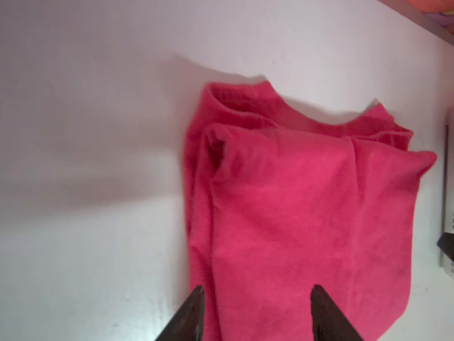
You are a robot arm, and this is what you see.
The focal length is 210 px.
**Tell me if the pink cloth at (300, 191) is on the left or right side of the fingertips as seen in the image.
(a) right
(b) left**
(a)

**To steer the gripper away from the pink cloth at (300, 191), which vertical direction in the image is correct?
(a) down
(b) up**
(a)

